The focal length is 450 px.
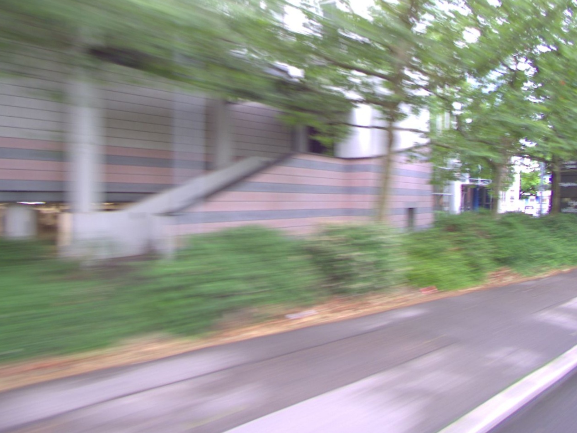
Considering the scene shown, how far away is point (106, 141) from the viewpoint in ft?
40.5

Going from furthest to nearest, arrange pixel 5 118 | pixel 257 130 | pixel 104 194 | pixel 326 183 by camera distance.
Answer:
pixel 257 130 → pixel 326 183 → pixel 104 194 → pixel 5 118

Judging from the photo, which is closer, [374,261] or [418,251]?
[374,261]

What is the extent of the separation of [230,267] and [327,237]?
2492 mm

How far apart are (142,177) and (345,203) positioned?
7.20 m

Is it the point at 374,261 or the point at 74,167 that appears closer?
the point at 374,261

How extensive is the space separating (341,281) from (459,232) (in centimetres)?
442

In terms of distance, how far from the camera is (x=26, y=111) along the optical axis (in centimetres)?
1082

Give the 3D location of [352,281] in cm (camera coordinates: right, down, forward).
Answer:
(91, 90, 663)

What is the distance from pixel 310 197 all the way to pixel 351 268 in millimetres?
8008

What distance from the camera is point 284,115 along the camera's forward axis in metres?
8.02

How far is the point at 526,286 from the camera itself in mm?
8868

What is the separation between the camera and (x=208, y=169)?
14.8 metres

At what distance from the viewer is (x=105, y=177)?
12384 millimetres

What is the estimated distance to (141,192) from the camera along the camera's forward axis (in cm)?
1329

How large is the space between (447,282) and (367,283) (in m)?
2.06

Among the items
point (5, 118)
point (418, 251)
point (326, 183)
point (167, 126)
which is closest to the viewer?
point (418, 251)

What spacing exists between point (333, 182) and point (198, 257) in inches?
435

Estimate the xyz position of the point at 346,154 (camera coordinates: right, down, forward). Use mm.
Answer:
(2068, -2160, 16602)

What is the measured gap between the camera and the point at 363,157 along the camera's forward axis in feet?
52.8

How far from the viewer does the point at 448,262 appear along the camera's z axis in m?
8.78

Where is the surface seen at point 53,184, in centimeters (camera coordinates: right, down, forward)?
(-615, -81, 1140)

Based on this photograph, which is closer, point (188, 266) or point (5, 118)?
point (188, 266)
